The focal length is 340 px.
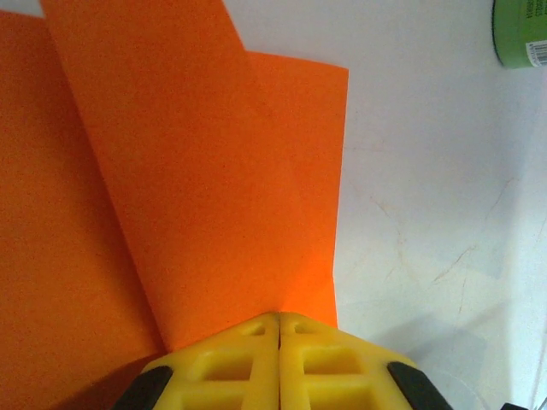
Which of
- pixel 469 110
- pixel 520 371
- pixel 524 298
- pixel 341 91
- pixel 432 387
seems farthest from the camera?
pixel 520 371

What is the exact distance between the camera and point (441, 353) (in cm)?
17.7

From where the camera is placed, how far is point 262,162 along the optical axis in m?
0.077

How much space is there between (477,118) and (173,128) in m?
0.142

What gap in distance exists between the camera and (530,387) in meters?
0.347

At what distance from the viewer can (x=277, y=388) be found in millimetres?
57

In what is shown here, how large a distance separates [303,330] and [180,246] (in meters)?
0.036

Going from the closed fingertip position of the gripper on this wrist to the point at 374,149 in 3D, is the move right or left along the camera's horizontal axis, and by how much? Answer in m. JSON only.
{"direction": "right", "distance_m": 0.031}

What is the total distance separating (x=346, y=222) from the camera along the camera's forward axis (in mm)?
105

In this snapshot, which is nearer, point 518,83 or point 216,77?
point 216,77

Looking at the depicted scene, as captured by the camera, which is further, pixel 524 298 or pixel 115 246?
pixel 524 298

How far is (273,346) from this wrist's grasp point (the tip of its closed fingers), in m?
0.024

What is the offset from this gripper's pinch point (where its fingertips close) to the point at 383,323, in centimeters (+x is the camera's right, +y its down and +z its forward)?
(4.2, 1.2, 3.9)

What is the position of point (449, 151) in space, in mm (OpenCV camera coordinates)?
(73, -22, 139)

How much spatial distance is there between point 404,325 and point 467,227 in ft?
0.200

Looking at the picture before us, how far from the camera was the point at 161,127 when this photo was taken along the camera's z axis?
6.2 centimetres

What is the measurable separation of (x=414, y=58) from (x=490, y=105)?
0.070 meters

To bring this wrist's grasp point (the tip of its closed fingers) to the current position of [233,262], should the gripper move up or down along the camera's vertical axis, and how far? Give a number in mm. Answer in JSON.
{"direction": "up", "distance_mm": 22}

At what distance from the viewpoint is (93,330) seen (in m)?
0.062

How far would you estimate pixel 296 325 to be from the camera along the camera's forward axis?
8.1 centimetres

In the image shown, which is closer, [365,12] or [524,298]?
[365,12]

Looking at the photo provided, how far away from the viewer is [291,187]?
0.277 feet

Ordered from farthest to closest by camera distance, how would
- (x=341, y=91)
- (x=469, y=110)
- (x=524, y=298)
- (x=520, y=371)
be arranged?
(x=520, y=371), (x=524, y=298), (x=469, y=110), (x=341, y=91)

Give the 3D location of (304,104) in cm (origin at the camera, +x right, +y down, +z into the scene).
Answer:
(0.8, -2.5, 8.3)

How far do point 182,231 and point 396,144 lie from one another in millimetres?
80

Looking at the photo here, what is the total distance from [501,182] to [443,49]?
3.90 inches

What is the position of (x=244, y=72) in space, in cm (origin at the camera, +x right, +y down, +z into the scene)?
(-0.6, -2.8, 7.0)
